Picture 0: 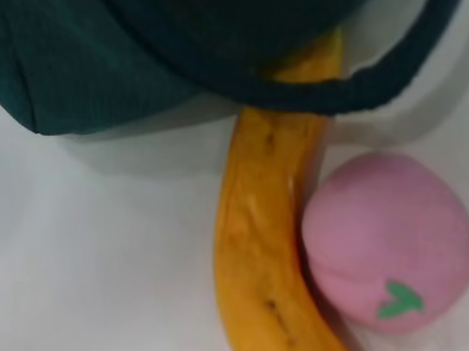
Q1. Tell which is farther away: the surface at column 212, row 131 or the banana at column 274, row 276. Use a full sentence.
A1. Of the two, the surface at column 212, row 131 and the banana at column 274, row 276, the farther is the surface at column 212, row 131.

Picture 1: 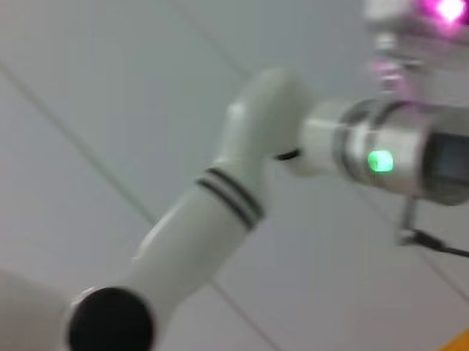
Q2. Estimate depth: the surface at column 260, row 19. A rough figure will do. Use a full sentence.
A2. The surface at column 260, row 19 lies at roughly 113 centimeters from the camera.

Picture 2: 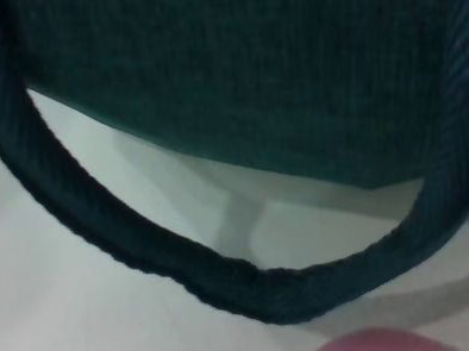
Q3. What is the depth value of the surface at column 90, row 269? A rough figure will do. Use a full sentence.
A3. Judging by eye, the surface at column 90, row 269 is 31 centimeters from the camera.

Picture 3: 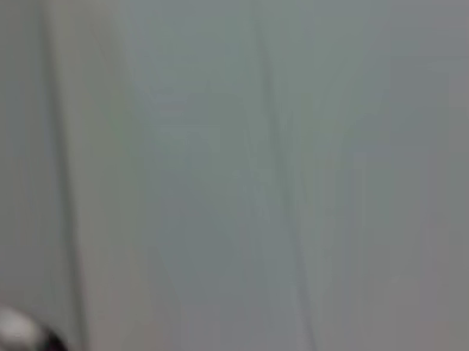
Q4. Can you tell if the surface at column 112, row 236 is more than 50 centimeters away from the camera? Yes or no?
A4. yes

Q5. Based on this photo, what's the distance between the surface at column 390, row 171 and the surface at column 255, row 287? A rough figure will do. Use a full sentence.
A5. The direct distance between the surface at column 390, row 171 and the surface at column 255, row 287 works out to 24 centimeters.

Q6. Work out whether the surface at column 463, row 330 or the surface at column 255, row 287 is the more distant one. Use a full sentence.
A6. Of the pair the surface at column 463, row 330 and the surface at column 255, row 287, the one farther out is the surface at column 255, row 287.

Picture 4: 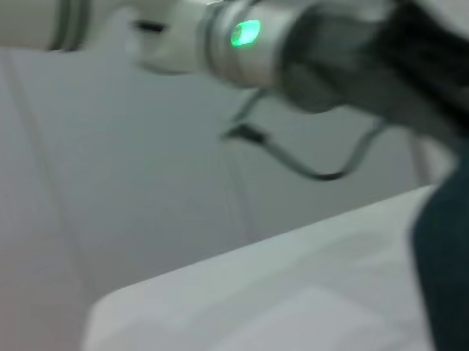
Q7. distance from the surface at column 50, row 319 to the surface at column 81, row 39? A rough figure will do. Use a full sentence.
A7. A straight line from the surface at column 50, row 319 to the surface at column 81, row 39 would be 113 centimeters long.

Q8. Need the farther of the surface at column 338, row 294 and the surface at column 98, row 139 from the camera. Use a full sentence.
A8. Of the surface at column 338, row 294 and the surface at column 98, row 139, the one sitting further away is the surface at column 98, row 139.

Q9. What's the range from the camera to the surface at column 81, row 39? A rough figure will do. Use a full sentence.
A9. From the viewpoint of this photo, the surface at column 81, row 39 is 46 centimeters away.

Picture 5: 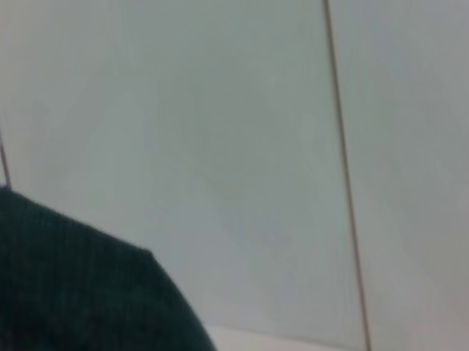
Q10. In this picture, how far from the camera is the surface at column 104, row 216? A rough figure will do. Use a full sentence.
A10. The distance between the lens and the surface at column 104, row 216 is 57 centimeters.

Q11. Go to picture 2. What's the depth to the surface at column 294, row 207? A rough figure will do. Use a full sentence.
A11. The distance between the lens and the surface at column 294, row 207 is 30 centimeters.

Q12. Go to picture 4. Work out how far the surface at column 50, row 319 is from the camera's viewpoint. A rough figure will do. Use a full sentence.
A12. The surface at column 50, row 319 is at a depth of 149 centimeters.

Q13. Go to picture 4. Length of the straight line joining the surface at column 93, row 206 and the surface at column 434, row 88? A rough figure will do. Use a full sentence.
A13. In the real scene, the surface at column 93, row 206 and the surface at column 434, row 88 are separated by 116 centimeters, point to point.

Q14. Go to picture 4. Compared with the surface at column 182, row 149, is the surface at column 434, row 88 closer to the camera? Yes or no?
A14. yes

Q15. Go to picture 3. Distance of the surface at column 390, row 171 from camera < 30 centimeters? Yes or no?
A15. no

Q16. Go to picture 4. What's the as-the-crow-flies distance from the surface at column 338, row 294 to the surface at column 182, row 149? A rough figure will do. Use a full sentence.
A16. A straight line from the surface at column 338, row 294 to the surface at column 182, row 149 would be 79 centimeters long.

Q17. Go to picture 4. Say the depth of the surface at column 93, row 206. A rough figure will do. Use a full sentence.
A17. The estimated depth of the surface at column 93, row 206 from the camera is 139 centimeters.

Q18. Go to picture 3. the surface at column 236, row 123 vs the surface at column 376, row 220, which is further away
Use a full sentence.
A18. Of the surface at column 236, row 123 and the surface at column 376, row 220, the more remote from the camera is the surface at column 236, row 123.

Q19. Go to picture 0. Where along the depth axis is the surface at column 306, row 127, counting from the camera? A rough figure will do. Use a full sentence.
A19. Measured from the camera, the surface at column 306, row 127 is 30 centimeters away.

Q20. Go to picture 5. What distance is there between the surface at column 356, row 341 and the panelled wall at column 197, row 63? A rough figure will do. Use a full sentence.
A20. The real-world distance between the surface at column 356, row 341 and the panelled wall at column 197, row 63 is approximately 21 centimeters.

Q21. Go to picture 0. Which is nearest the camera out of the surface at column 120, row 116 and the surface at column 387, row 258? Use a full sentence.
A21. Of the two, the surface at column 120, row 116 and the surface at column 387, row 258, the one nearest the camera is the surface at column 387, row 258.

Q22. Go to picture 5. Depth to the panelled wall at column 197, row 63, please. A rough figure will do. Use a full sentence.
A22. The panelled wall at column 197, row 63 has a depth from the camera of 48 centimeters.

